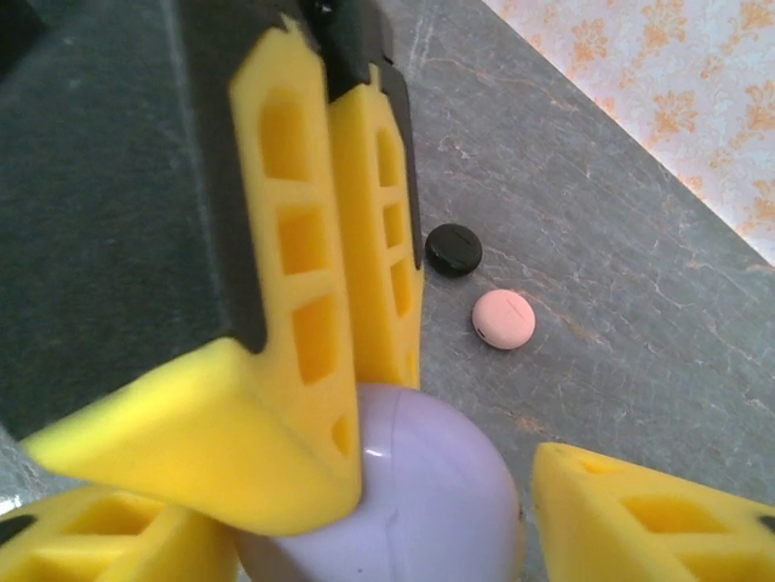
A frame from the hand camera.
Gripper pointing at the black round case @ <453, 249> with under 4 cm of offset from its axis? No.
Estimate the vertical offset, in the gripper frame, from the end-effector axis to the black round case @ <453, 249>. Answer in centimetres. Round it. Down: 7 cm.
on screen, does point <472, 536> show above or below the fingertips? Below.
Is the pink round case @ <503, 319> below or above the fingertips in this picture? Above.
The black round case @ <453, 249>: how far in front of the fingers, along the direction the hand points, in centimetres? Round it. 30 cm.
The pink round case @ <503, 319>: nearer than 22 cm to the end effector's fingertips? No.
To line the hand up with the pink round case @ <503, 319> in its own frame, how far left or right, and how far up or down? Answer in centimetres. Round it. Right: 9 cm; down: 11 cm.
